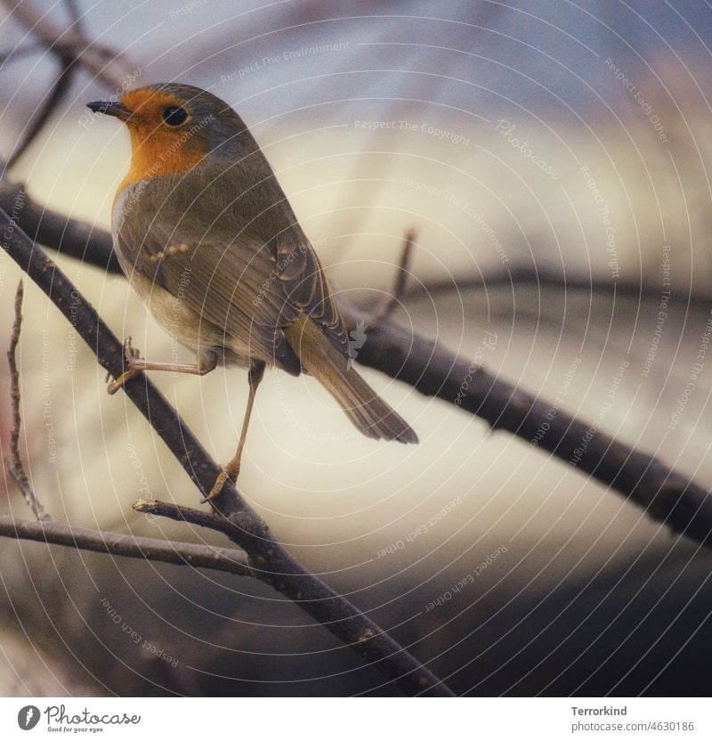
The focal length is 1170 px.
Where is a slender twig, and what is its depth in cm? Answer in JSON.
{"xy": [18, 419], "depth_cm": 34.0}
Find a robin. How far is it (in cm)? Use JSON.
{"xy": [226, 258], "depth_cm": 32.6}
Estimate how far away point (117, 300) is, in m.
0.333
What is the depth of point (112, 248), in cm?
33.3
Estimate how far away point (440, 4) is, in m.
0.338
